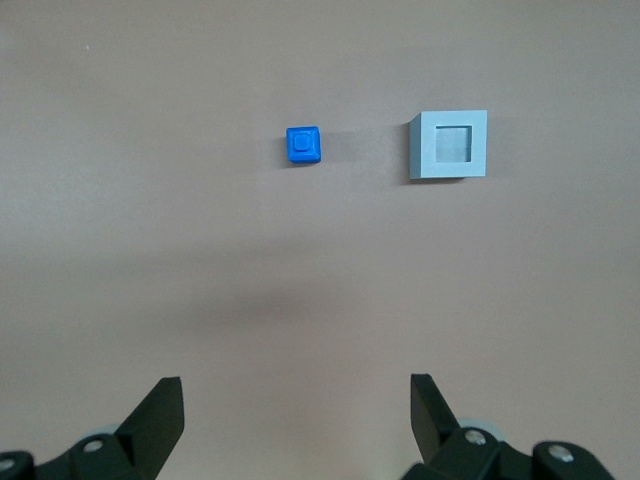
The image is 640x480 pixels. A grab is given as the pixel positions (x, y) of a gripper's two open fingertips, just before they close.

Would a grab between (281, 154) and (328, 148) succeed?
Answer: Yes

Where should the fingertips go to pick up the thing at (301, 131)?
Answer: [[281, 147], [326, 144]]

